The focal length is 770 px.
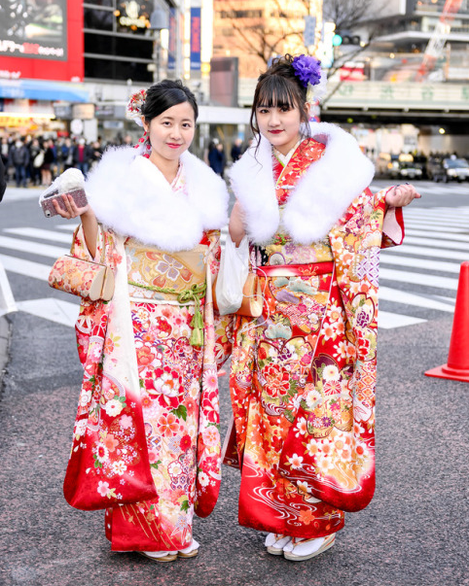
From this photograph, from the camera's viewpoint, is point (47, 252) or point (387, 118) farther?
point (387, 118)

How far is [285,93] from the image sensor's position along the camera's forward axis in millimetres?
2569

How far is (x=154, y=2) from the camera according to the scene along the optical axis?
3667 centimetres

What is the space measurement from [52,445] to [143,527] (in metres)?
1.23

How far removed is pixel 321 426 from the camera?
258 cm

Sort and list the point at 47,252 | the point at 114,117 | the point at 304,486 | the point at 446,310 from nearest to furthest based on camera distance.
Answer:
the point at 304,486 → the point at 446,310 → the point at 47,252 → the point at 114,117

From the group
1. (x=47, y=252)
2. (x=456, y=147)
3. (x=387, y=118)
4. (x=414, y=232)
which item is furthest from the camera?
(x=456, y=147)

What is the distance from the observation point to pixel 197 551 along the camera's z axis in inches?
106

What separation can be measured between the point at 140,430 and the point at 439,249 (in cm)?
903

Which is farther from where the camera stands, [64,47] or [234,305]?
[64,47]

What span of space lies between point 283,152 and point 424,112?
44.0 meters

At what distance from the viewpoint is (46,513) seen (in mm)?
2985

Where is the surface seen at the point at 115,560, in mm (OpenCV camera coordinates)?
(-412, 924, 2644)

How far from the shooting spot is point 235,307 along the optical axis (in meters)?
2.61

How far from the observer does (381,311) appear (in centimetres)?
682

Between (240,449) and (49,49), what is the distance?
30.0m

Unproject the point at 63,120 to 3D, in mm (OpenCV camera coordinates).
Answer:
(-6993, -7092, 31319)

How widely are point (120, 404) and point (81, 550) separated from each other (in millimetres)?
581

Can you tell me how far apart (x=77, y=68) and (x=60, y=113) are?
2.94 m

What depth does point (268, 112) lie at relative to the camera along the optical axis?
2.61m

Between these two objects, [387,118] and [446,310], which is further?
[387,118]

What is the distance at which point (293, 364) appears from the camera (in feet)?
8.56

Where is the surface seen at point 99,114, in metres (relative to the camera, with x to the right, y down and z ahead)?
(-4.92, -6.54, 27.94)
